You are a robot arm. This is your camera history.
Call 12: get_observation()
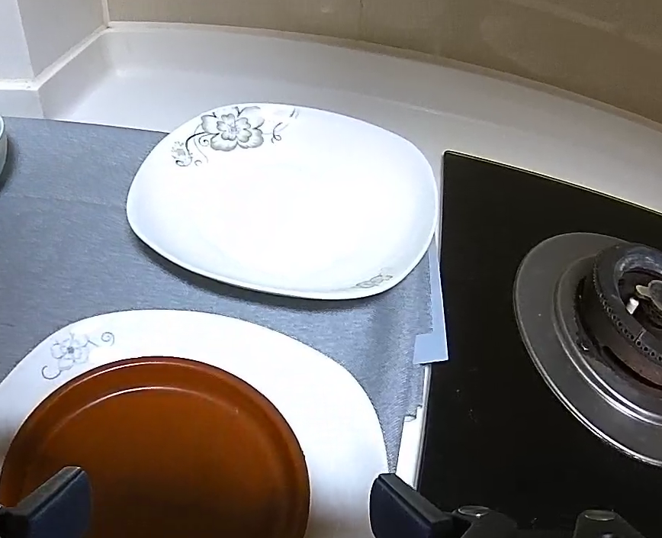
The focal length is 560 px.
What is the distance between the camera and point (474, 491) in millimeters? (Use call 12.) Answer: 280
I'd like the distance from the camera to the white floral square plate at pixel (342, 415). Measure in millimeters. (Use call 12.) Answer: 279
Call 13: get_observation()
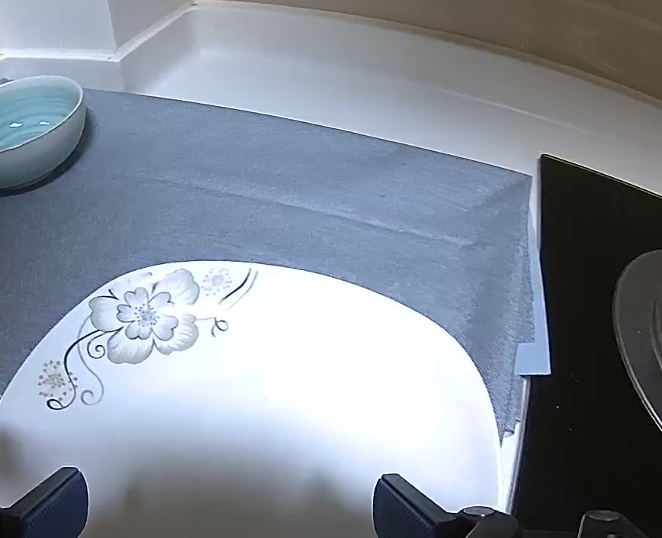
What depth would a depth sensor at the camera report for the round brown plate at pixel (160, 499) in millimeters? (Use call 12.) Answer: 245
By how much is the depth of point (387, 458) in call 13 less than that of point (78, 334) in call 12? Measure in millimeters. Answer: 41
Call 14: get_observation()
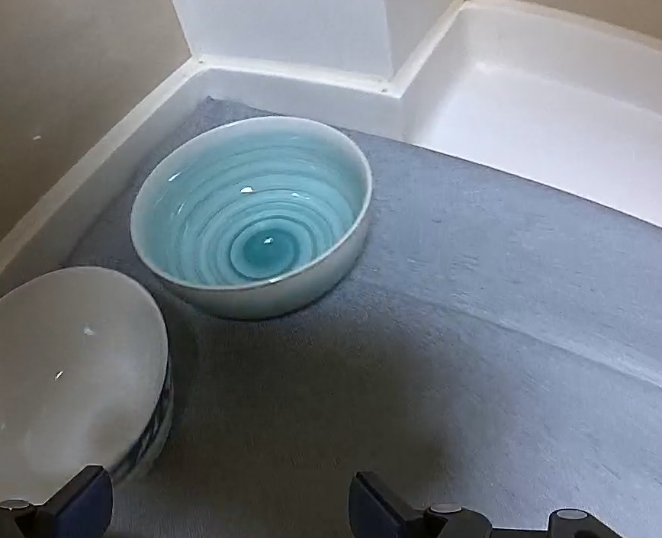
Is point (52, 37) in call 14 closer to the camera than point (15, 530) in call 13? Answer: no
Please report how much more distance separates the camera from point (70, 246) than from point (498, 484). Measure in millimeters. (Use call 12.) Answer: 87
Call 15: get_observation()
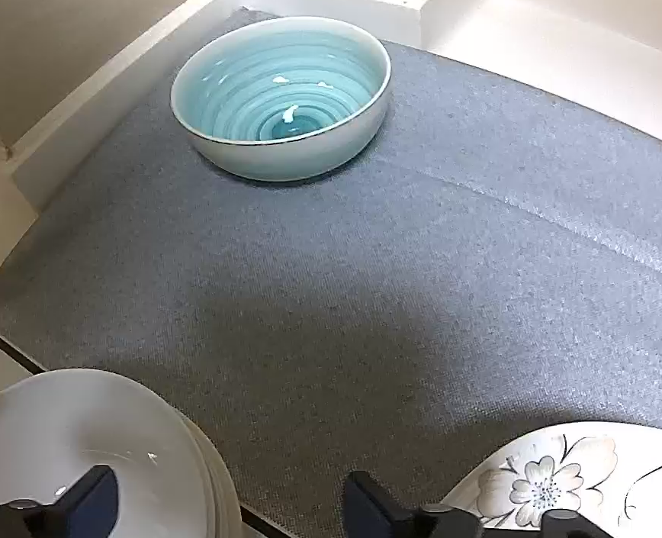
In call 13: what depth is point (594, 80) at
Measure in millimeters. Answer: 493
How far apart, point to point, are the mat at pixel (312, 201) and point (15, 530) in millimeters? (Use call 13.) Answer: 320
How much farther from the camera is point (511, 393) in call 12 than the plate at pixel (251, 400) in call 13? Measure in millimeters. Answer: 61
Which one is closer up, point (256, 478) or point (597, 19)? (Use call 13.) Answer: point (256, 478)
